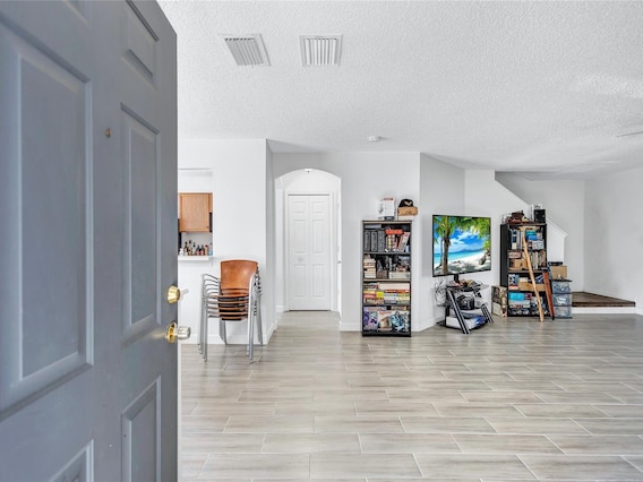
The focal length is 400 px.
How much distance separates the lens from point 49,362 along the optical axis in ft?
2.09

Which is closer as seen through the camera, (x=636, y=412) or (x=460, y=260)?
(x=636, y=412)

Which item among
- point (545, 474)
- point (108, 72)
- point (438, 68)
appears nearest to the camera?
point (108, 72)

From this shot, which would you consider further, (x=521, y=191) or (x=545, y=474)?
(x=521, y=191)

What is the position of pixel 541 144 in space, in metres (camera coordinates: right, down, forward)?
(2.70, -1.19, 4.90)

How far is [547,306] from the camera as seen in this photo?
6.53m

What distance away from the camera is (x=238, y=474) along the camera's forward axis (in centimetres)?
218

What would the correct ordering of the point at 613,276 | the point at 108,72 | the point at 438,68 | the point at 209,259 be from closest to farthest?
the point at 108,72, the point at 438,68, the point at 209,259, the point at 613,276

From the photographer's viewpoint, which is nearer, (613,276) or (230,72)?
(230,72)

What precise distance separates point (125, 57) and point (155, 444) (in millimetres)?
1007

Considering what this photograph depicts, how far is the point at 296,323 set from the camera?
5984 millimetres

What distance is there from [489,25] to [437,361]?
3157 mm

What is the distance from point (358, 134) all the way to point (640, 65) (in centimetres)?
248

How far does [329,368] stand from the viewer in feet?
13.0

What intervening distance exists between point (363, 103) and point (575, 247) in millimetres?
6428

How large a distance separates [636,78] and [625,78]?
3.2 inches

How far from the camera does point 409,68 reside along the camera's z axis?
275 cm

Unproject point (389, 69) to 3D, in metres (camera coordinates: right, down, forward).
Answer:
(0.47, -1.19, 2.76)

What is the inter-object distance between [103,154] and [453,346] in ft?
15.2

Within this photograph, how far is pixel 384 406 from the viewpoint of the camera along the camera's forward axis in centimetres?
303

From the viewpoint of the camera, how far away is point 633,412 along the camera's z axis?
9.74 ft

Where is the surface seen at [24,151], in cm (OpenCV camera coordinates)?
(-44, -13, 59)

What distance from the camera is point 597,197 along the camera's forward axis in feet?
24.4
